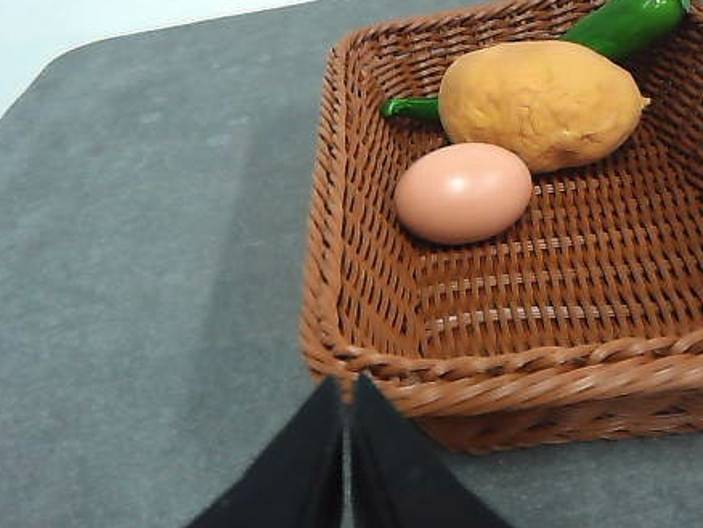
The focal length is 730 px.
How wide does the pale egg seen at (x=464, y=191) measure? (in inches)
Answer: 2.3 in
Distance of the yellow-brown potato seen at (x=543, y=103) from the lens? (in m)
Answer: 0.321 m
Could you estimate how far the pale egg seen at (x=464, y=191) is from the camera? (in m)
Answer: 0.298 m
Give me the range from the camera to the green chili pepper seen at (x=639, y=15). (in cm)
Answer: 36.1 cm
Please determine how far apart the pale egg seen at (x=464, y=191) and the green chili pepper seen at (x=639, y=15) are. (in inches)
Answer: 5.7 in
